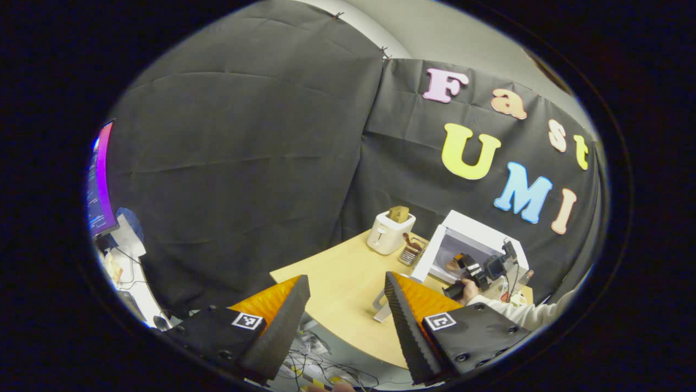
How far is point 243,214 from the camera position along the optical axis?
72.8cm

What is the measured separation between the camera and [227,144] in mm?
550

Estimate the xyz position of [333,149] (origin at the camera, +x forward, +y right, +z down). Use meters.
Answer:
(0.981, -0.084, -0.307)

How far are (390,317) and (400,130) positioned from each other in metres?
1.125

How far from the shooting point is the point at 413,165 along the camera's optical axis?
1017 millimetres

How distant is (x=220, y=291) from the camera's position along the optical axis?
71.7 centimetres

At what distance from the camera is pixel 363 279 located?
23.58 inches

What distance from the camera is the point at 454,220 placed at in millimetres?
670

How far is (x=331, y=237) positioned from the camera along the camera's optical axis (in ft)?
4.302

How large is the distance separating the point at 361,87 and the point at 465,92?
702 millimetres

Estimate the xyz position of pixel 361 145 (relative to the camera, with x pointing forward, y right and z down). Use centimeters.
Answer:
(117.2, 9.4, -40.4)

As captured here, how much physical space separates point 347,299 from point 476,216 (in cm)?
89.6

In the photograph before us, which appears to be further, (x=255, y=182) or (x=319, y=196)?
(x=319, y=196)

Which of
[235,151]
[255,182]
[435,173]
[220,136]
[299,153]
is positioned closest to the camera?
[220,136]

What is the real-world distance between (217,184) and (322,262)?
57.9cm

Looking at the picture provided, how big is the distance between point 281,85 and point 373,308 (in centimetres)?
106.5

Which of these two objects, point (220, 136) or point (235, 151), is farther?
point (235, 151)

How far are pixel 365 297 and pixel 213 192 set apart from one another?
76.4 centimetres

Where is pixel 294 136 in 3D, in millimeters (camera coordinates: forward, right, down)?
(771, -256, -324)

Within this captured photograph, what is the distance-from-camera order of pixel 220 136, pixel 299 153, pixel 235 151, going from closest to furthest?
pixel 220 136, pixel 235 151, pixel 299 153

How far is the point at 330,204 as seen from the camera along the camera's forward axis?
1156 mm

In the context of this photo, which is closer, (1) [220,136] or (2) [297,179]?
(1) [220,136]

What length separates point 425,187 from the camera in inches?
39.37
